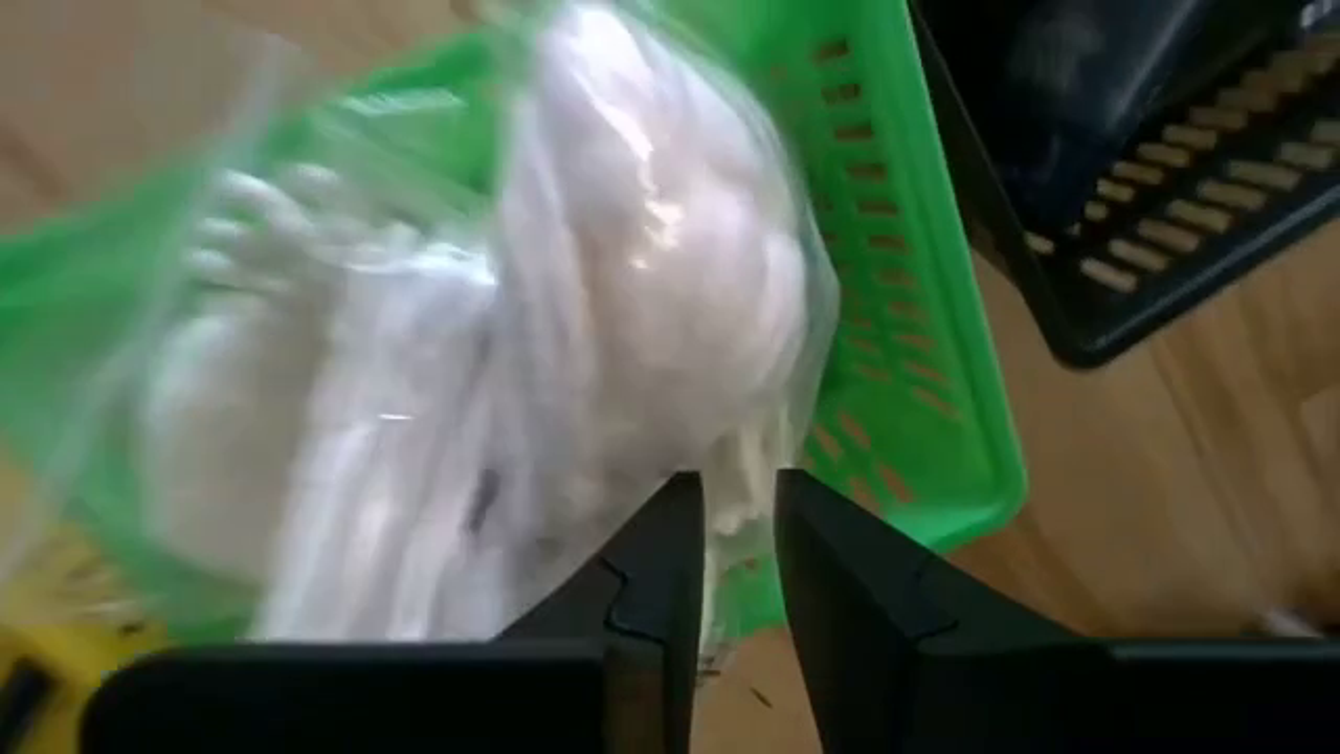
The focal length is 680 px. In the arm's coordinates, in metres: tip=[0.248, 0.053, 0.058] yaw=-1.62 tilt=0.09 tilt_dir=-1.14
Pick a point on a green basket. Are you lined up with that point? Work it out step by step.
Green basket: at (913, 447)
Where the gripper would land: (747, 485)
Gap right in the picture ≈ 0.039 m
Gap up in the picture ≈ -0.005 m (measured parallel to the ground, though from here the point appears above the landing spot)
Picture right, in the arm's axes = (cos(yaw), sin(yaw)) = (cos(-1.62), sin(-1.62)) = (-0.049, -0.999)
Picture up, in the arm's axes = (-sin(yaw), cos(yaw)) = (0.999, -0.049)
Move = gap right × picture right + gap up × picture up = 0.039 × (-0.049, -0.999) + (-0.005) × (0.999, -0.049) = (-0.007, -0.039) m
Target = tip + move = (0.248, 0.053) + (-0.007, -0.039) = (0.241, 0.014) m
Distance to move = √((-0.007)² + (-0.039)²) = 0.040 m
Lined up (within 0.02 m)? 0.040 ≥ 0.02, so no
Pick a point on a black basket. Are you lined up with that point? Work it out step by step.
Black basket: at (1221, 187)
Where the gripper would land: (747, 485)
Gap right in the picture ≈ 0.100 m
Gap up in the picture ≈ 0.046 m
Picture right, in the arm's axes = (cos(yaw), sin(yaw)) = (cos(-1.62), sin(-1.62)) = (-0.049, -0.999)
Picture up, in the arm's axes = (-sin(yaw), cos(yaw)) = (0.999, -0.049)
Move = gap right × picture right + gap up × picture up = 0.100 × (-0.049, -0.999) + 0.046 × (0.999, -0.049) = (0.041, -0.102) m
Target = tip + move = (0.248, 0.053) + (0.041, -0.102) = (0.289, -0.049) m
Distance to move = √(0.041² + (-0.102)²) = 0.110 m
Lined up (within 0.02 m)? 0.110 ≥ 0.02, so no
